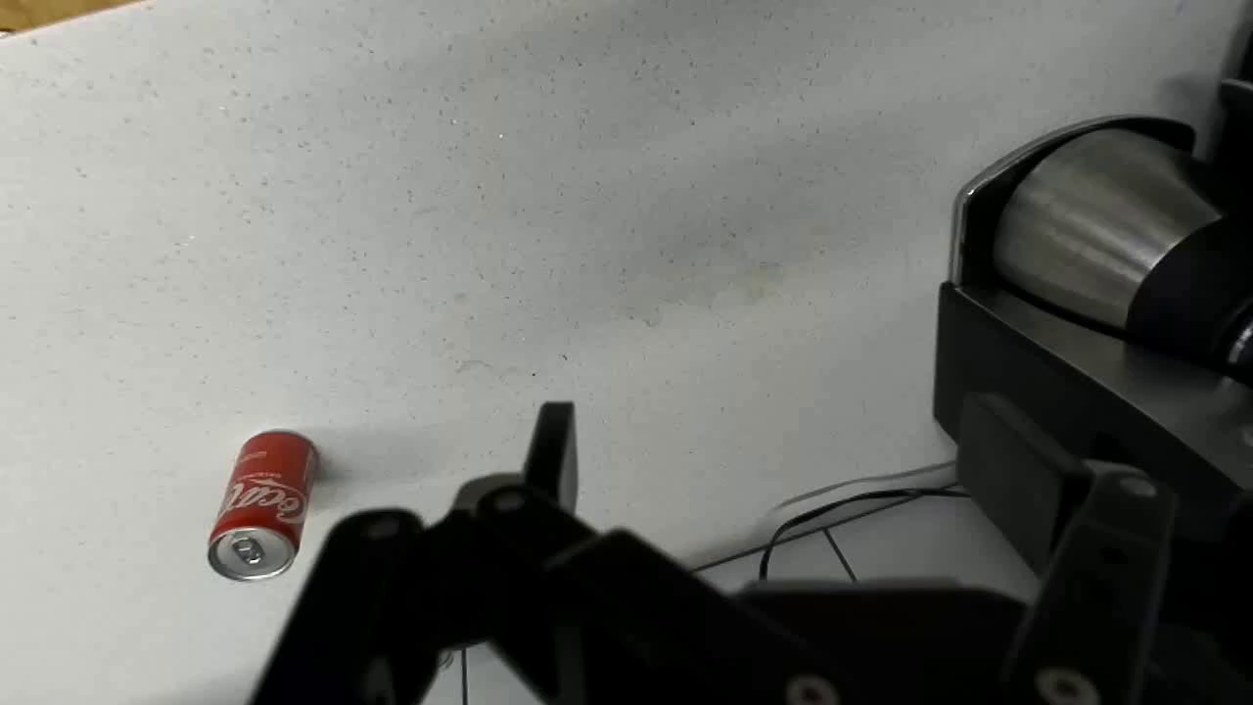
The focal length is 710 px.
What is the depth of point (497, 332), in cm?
55.7
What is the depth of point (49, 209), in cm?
44.0
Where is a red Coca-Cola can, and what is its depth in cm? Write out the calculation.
Location: (255, 540)
Endpoints: (240, 579), (292, 432)
Span in the image = sqrt((292 - 240)^2 + (579 - 432)^2) = 156 px
True span: about 11.3 cm
Depth = focal length * true span / span in the image = 710 * 11.3 / 156 = 51.4 cm
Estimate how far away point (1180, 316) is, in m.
0.472
